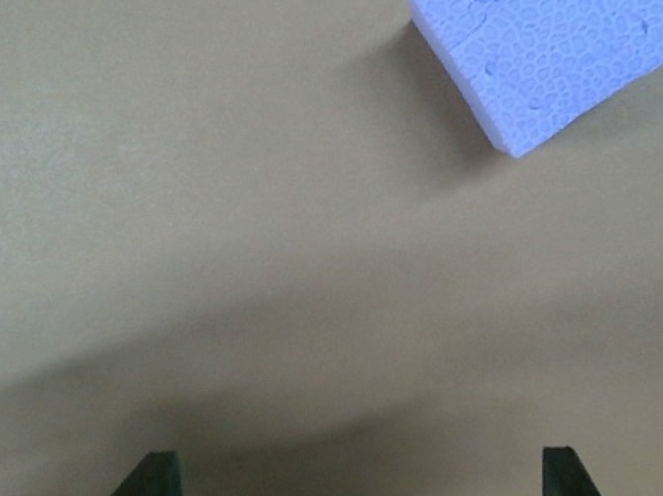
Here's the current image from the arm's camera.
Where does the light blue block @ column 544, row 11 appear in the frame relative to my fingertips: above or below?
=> Above.
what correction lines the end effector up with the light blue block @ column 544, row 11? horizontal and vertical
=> 48mm right and 117mm up.
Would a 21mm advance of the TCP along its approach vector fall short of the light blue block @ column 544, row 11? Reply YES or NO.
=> NO
